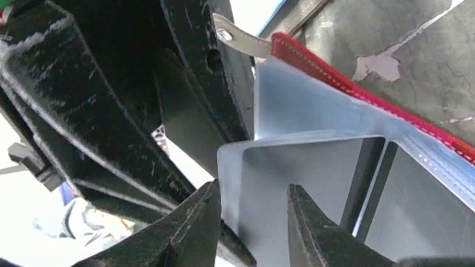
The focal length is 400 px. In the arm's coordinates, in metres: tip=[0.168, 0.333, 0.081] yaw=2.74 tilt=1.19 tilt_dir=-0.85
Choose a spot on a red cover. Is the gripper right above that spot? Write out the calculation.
Red cover: pixel (288, 50)
Where the gripper would land: (335, 171)
Offset right in the picture: about -0.043 m
Offset up in the picture: about 0.039 m
Picture right, in the arm's axes = (cos(yaw), sin(yaw)) = (cos(2.74), sin(2.74)) = (-0.920, 0.391)
Picture up, in the arm's axes = (-sin(yaw), cos(yaw)) = (-0.391, -0.920)
Move = offset right * picture right + offset up * picture up = -0.043 * (-0.920, 0.391) + 0.039 * (-0.391, -0.920) = (0.024, -0.053) m
Goal = tip + move = (0.168, 0.333) + (0.024, -0.053) = (0.192, 0.280) m
Distance to move = sqrt(0.024^2 + (-0.053)^2) = 0.058 m
Lined up (within 0.02 m)? 0.058 >= 0.02, so no
